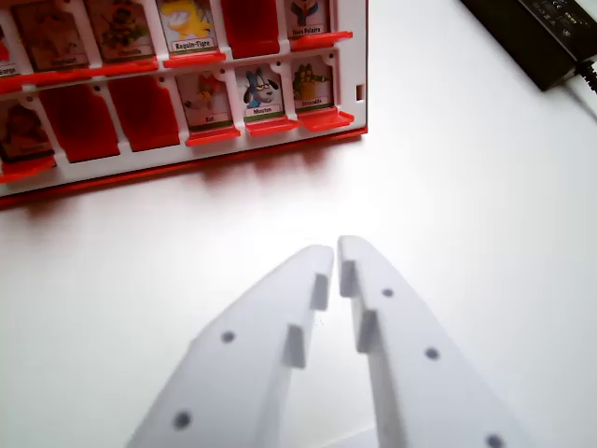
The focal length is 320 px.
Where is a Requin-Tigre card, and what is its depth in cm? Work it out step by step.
Position in the image: (187, 26)
Endpoints: (163, 28), (212, 21)
Size in the image = √((212 - 163)² + (28 - 21)²) = 49 px
Physical size ≈ 2.5 cm
Depth = focal length × physical size / size in the image = 320 × 2.5 / 49 = 16.3 cm
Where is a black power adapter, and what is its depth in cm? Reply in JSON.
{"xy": [536, 33], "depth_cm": 24.1}
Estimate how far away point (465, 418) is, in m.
0.048
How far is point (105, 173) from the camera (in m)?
0.180
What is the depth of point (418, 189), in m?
0.209
